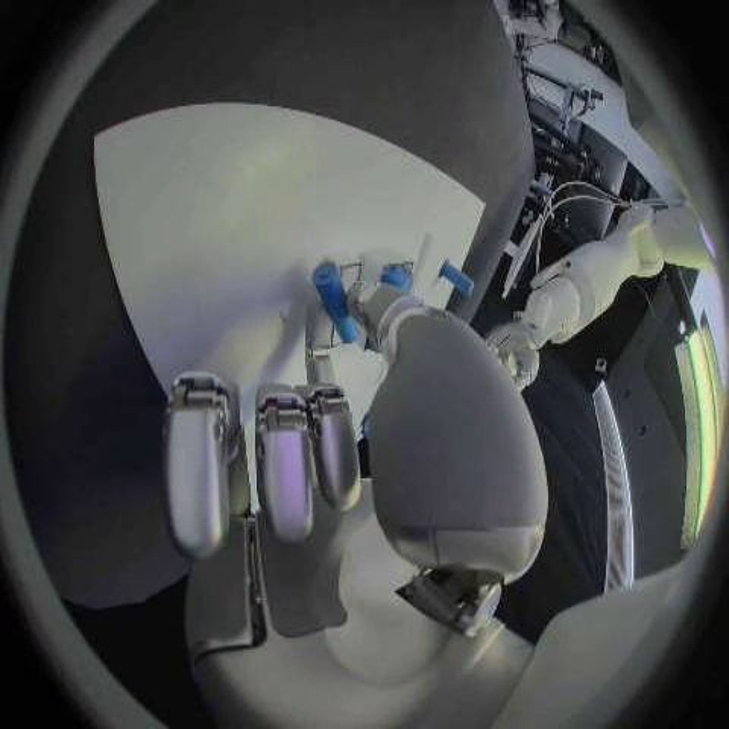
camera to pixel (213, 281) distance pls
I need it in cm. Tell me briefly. Around 8.5 cm.
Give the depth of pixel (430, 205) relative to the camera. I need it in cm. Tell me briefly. Roughly 17.0 cm.
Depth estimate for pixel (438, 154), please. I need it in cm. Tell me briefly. It's about 13.9 cm away.
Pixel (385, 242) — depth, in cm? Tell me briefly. Maybe 15.7 cm.
